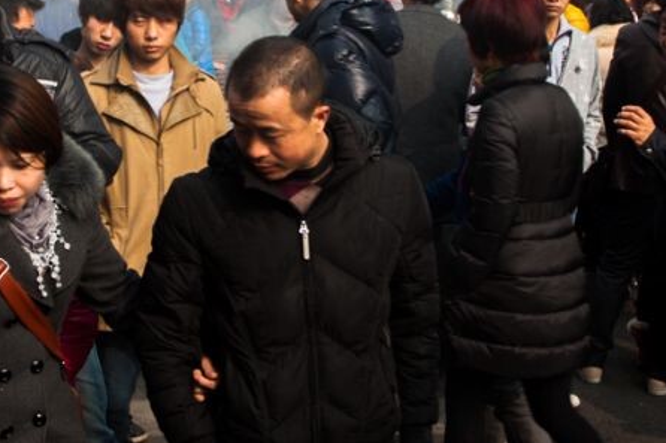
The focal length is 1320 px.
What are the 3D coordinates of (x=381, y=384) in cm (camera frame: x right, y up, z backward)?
(12, -40, -328)

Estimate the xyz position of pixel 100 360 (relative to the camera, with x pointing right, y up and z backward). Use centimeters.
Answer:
(-79, -47, -451)

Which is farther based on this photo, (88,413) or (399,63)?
(399,63)

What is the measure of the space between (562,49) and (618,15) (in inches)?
95.8

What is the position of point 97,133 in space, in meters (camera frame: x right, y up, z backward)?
(-0.76, 0.28, -4.22)

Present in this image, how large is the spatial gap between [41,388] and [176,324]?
39cm

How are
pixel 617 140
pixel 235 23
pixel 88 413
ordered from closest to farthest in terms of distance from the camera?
1. pixel 88 413
2. pixel 617 140
3. pixel 235 23

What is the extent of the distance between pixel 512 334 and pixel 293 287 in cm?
139

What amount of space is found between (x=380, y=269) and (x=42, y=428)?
0.93 meters

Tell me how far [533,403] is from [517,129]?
93 centimetres

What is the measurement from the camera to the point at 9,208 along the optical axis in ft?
10.5

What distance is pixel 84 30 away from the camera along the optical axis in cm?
624

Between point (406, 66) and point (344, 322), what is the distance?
3199mm

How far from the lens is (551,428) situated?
4.42 m

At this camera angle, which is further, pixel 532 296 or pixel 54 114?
pixel 532 296

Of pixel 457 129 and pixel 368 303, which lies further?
pixel 457 129

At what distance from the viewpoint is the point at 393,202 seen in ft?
10.8

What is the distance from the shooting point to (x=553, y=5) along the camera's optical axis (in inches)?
267

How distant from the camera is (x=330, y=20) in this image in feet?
17.8

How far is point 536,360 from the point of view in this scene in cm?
431

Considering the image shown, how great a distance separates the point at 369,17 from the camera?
17.6 ft

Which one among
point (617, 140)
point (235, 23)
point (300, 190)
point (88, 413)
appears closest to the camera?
point (300, 190)

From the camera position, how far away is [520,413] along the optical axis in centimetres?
472
